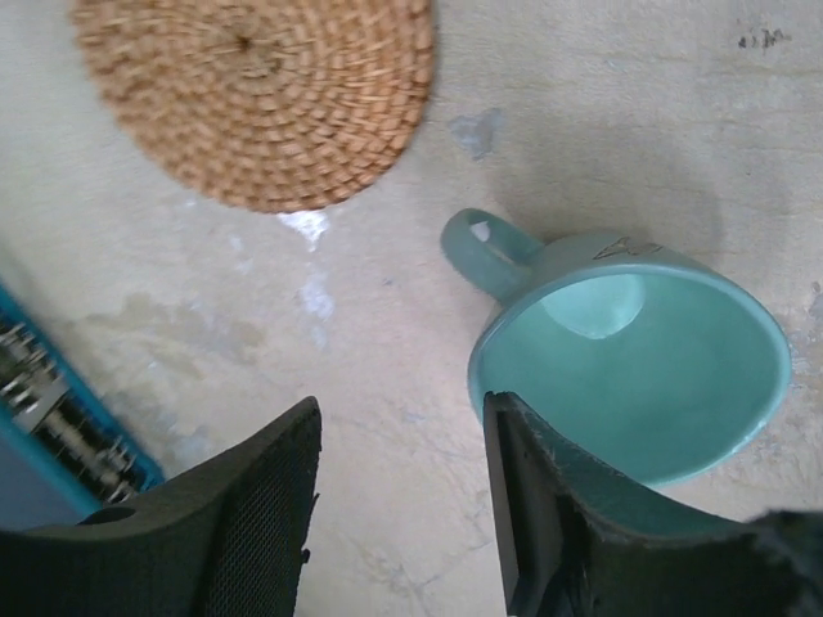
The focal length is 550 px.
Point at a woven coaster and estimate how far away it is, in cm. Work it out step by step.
Pixel: (262, 90)
Opposite edges: (109, 106), (423, 106)
Span in pixels = 423 - 109 = 314 px
True span ≈ 10.0 cm
Depth = focal length * true span / span in pixels = 550 * 10.0 / 314 = 17.5 cm
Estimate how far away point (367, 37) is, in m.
0.16
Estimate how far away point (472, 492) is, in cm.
28.8
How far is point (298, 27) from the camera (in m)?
0.16
